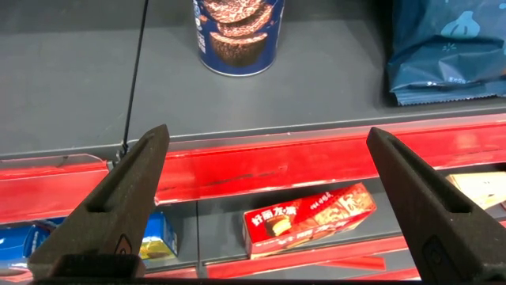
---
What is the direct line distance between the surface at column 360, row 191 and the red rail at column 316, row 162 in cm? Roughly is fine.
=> 34 cm
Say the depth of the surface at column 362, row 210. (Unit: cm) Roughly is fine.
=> 47 cm
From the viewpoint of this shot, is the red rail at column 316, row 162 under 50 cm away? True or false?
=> true
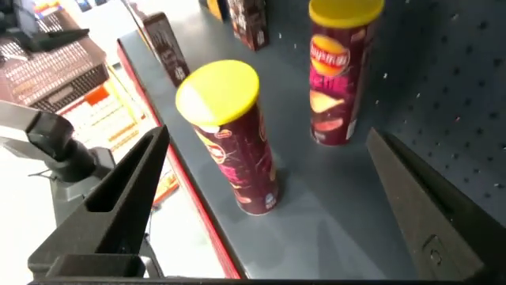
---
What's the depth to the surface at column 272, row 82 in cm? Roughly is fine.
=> 53 cm
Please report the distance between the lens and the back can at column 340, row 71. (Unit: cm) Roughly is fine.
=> 28 cm
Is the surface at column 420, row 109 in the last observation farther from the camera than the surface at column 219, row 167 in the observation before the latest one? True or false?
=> true
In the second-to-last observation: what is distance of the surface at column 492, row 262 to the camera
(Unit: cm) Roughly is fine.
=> 6 cm
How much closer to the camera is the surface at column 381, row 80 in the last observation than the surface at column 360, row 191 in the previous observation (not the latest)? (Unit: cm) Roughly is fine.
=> 13 cm
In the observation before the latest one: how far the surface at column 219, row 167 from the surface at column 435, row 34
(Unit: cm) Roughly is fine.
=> 18 cm
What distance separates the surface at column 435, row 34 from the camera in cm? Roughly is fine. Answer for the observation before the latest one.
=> 18 cm
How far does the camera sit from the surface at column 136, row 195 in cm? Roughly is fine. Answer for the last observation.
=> 9 cm
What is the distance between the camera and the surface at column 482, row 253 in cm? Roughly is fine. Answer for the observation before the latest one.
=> 6 cm
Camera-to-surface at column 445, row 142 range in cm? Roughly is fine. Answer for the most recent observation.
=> 31 cm
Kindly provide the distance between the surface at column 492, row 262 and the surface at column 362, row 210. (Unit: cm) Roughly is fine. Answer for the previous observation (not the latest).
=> 44 cm
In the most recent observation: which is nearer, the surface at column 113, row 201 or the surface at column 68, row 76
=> the surface at column 113, row 201
